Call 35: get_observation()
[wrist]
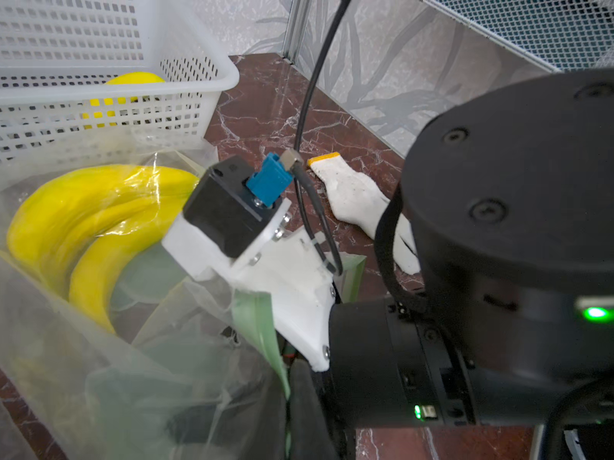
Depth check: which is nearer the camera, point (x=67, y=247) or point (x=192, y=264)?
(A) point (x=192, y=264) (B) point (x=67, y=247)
(A) point (x=192, y=264)
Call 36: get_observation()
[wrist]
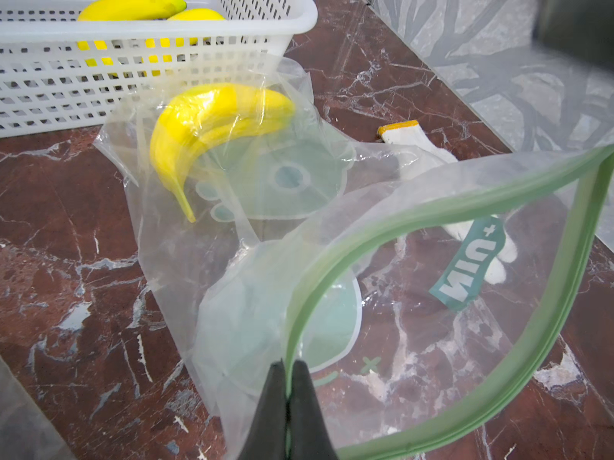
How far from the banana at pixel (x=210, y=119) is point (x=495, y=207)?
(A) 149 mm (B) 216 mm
(B) 216 mm
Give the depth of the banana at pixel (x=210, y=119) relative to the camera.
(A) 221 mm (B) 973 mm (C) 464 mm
(A) 221 mm
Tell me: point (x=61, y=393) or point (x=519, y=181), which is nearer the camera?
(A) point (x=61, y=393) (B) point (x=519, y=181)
(B) point (x=519, y=181)
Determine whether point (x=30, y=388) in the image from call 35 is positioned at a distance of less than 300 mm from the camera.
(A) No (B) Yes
(B) Yes
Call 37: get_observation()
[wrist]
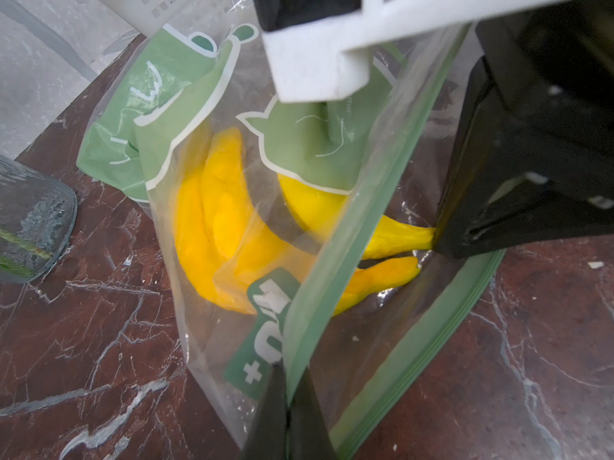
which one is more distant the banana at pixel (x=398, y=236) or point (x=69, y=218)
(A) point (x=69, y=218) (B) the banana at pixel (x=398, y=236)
(A) point (x=69, y=218)
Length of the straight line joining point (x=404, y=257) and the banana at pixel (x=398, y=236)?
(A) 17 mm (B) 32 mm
(A) 17 mm
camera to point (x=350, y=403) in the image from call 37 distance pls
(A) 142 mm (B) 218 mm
(A) 142 mm
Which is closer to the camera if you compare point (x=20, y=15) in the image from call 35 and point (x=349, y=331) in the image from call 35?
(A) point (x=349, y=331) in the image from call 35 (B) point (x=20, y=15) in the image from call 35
(A) point (x=349, y=331) in the image from call 35
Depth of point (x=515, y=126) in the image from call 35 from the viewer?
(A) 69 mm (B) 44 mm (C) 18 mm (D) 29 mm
(A) 69 mm
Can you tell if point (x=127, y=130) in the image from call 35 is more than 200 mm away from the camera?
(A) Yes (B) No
(A) Yes
